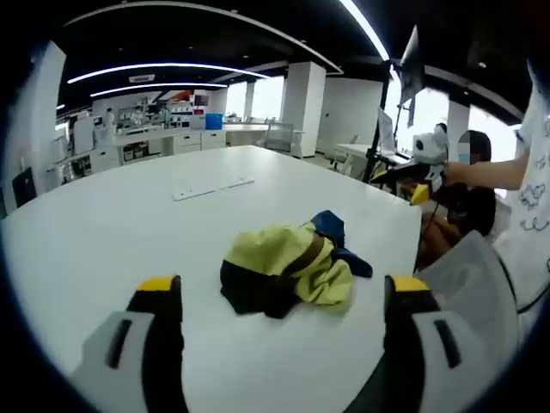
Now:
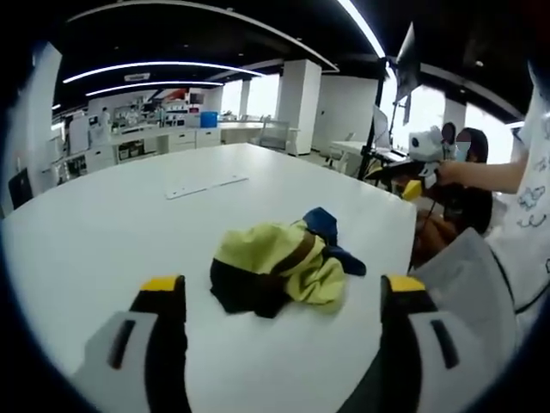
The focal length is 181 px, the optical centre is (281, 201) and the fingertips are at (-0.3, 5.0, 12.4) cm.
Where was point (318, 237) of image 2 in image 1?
[327, 240]
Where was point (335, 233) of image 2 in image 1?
[342, 235]
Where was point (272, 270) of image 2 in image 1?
[283, 272]
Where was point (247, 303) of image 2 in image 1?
[257, 304]
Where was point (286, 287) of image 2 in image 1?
[296, 289]
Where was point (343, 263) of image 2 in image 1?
[350, 265]
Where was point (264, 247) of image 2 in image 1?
[274, 249]
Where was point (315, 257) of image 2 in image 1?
[324, 259]
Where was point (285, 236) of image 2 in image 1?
[295, 238]
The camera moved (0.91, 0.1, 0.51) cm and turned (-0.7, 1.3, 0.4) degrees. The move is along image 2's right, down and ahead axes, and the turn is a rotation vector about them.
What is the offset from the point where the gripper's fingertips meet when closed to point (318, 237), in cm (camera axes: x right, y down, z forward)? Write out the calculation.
In image 1: (327, 240)
Lens distortion: small
Corrected for the turn = (327, 240) rotated by (0.7, -1.3, -0.4) degrees = (323, 237)
Parallax in x = 323 - 318 = 5 px, too small to triangulate
Depth ≈ 29.0 cm
Right of the camera ≈ 6.0 cm
Down from the camera ≈ 6.0 cm
From the fingertips = (right, down, depth) - fingertips = (6.0, 6.0, 29.0) - (-0.3, 5.0, 12.4) = (6.3, 1.0, 16.6) cm
Would the fingertips close on that exact spot? no
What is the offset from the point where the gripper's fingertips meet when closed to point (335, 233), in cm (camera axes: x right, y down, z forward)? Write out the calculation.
In image 1: (342, 235)
Lens distortion: small
Corrected for the turn = (342, 235) rotated by (0.7, -1.3, -0.4) degrees = (338, 232)
Parallax in x = 338 - 335 = 3 px, too small to triangulate
Depth ≈ 35.5 cm
Right of the camera ≈ 11.0 cm
Down from the camera ≈ 6.6 cm
From the fingertips = (right, down, depth) - fingertips = (11.0, 6.6, 35.5) - (-0.3, 5.0, 12.4) = (11.3, 1.6, 23.1) cm
Would the fingertips close on that exact spot? no
